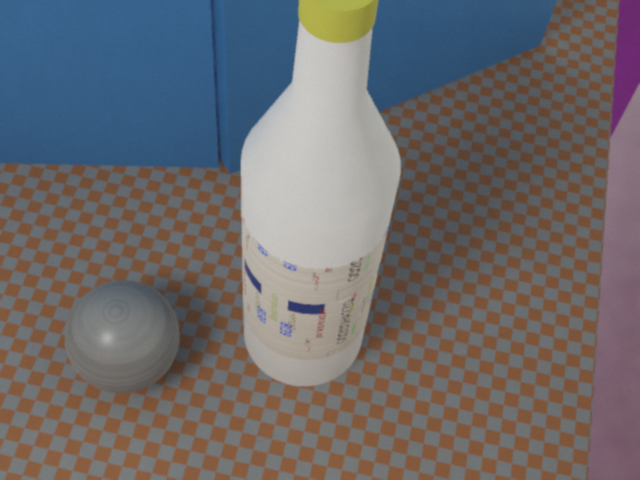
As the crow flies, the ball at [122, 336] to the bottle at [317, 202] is 170 millimeters.
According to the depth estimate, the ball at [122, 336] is 536 millimeters from the camera.
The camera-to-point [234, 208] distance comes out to 659 millimeters.
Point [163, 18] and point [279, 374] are 222 millimeters apart.
